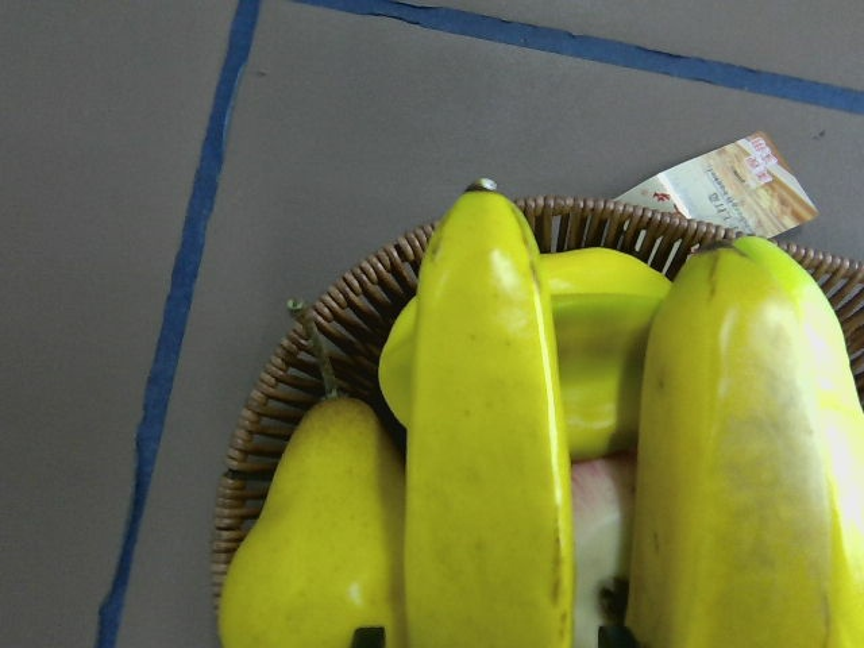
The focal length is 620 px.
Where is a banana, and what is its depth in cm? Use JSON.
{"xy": [488, 469], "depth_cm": 13.3}
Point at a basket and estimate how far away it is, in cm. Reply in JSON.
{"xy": [358, 309], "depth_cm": 21.0}
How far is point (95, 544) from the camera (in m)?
0.241
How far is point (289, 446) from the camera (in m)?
0.198
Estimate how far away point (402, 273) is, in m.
0.210
